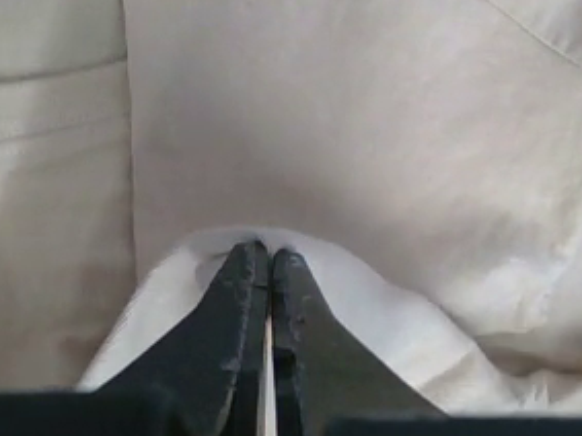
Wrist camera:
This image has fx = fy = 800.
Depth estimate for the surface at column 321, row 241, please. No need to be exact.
Around 29 cm.

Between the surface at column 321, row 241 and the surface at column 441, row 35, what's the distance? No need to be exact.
Around 8 cm.

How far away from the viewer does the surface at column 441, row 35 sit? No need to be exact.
Around 28 cm.

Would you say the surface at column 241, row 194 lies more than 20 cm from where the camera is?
Yep.

